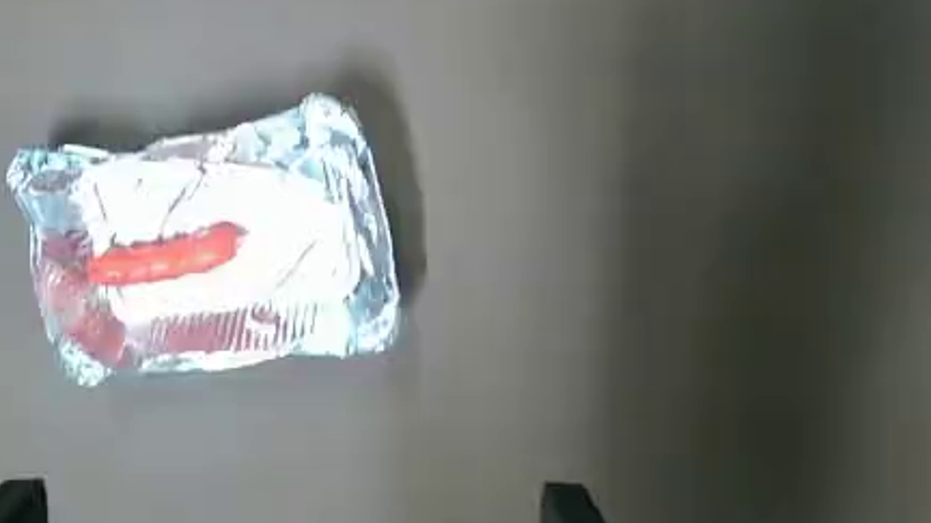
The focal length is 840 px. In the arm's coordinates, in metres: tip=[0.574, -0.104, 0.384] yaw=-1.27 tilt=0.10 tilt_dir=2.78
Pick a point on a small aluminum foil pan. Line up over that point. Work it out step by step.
Small aluminum foil pan: pixel (345, 149)
Spot straight below the gripper: (374, 193)
Offset right in the image ≈ -0.017 m
Offset up in the image ≈ 0.025 m
Image right, in the arm's axes = (cos(yaw), sin(yaw)) = (cos(-1.27), sin(-1.27)) = (0.296, -0.955)
Image up, in the arm's axes = (-sin(yaw), cos(yaw)) = (0.955, 0.296)
Move = offset right × image right + offset up × image up = -0.017 × (0.296, -0.955) + 0.025 × (0.955, 0.296) = (0.019, 0.024) m
Goal = tip + move = (0.574, -0.104) + (0.019, 0.024) = (0.593, -0.080) m
Distance to move = √(0.019² + 0.024²) = 0.031 m
Lined up before moving (within 0.02 m)? 0.031 ≥ 0.02, so no
